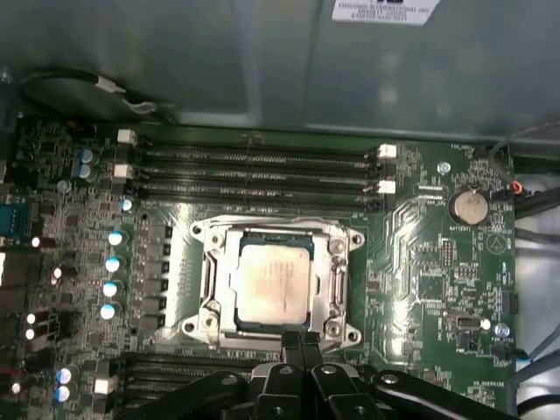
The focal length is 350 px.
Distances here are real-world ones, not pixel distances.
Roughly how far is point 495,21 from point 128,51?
13.3 cm

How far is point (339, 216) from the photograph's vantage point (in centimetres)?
20.6

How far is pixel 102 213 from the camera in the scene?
205 mm

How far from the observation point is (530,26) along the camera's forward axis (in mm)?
107

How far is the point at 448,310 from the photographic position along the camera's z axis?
202 millimetres

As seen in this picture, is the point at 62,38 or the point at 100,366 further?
the point at 100,366

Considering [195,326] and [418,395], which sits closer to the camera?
[418,395]

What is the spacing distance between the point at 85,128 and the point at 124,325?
0.119 metres

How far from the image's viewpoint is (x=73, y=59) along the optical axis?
0.148 metres

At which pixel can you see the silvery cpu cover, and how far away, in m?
(338, 282), 0.196 m

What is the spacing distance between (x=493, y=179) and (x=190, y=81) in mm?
184

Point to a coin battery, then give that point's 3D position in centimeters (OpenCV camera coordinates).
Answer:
(468, 206), at (11.2, -0.4, 20.2)

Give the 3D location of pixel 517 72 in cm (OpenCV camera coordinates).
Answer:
(9.3, -5.5, 13.3)

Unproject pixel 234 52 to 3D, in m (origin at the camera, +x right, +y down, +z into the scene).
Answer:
(-0.017, -0.063, 0.135)

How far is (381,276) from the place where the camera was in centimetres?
20.3

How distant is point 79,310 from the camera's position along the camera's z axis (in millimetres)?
198

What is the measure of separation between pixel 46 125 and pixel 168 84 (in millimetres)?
98

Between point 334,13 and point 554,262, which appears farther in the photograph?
point 554,262

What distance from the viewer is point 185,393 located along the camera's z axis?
9.8 centimetres
